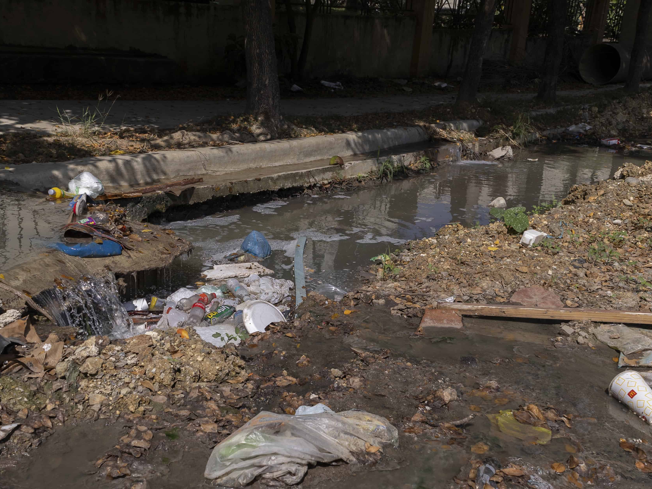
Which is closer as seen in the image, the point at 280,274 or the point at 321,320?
the point at 321,320

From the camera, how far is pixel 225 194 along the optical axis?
22.8 feet

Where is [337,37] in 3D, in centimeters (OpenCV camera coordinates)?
(31, -547, 1496)

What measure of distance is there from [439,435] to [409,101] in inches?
439

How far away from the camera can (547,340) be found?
433 cm

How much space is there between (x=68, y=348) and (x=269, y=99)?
614cm

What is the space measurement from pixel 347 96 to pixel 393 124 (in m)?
3.27

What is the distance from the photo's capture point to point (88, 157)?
648 centimetres

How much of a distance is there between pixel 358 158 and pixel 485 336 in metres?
5.04

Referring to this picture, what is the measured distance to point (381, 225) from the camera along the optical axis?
7046 mm

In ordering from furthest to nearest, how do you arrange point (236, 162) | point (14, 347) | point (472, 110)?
point (472, 110) > point (236, 162) > point (14, 347)

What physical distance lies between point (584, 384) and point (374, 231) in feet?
11.3

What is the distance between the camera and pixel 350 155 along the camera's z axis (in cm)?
905

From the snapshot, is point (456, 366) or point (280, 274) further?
point (280, 274)

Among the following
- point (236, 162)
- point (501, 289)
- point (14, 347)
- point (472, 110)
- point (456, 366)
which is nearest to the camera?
point (14, 347)

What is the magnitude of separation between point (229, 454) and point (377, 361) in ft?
4.79

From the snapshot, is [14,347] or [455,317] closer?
[14,347]

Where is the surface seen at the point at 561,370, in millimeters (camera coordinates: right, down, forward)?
(1595, 851, 3869)

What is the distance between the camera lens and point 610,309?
4.58 metres

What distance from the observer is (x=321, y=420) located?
2778mm

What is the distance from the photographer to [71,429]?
9.56 feet

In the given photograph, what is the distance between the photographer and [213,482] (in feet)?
8.55

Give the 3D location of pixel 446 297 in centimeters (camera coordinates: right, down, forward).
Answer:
(101, 45, 479)
